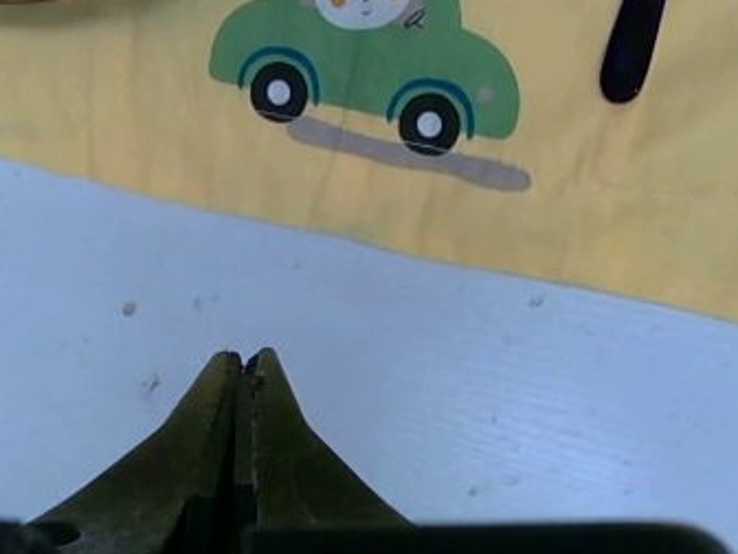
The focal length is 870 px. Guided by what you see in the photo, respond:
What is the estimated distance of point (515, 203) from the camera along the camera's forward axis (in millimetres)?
249

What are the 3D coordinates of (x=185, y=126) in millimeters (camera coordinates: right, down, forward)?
(-56, -46, 261)

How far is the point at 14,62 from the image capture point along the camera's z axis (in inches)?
10.52

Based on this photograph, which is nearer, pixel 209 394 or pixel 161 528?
pixel 161 528

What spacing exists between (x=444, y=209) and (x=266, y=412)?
15.0 cm

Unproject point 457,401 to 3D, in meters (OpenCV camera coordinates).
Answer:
(0.026, 0.037, 0.267)

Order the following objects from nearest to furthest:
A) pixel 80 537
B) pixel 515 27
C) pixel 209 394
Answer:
pixel 80 537
pixel 209 394
pixel 515 27

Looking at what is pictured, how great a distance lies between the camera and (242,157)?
26.0cm

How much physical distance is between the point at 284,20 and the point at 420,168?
58mm

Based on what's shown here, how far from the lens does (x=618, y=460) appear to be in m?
0.26

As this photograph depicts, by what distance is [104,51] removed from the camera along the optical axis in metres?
0.26

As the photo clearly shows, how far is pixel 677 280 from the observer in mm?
246

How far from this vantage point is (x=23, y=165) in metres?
0.28

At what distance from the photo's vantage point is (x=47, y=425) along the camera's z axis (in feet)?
0.98

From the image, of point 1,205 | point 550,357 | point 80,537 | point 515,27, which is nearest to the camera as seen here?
point 80,537

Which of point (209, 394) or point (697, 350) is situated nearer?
point (209, 394)

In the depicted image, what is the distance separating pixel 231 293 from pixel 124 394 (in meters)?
0.06

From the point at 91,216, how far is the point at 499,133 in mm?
132

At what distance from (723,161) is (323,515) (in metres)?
0.19

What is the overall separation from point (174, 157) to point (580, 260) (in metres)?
0.12

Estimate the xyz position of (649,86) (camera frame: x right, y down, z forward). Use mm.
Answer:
(73, -50, 235)

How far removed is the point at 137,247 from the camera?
0.28 m
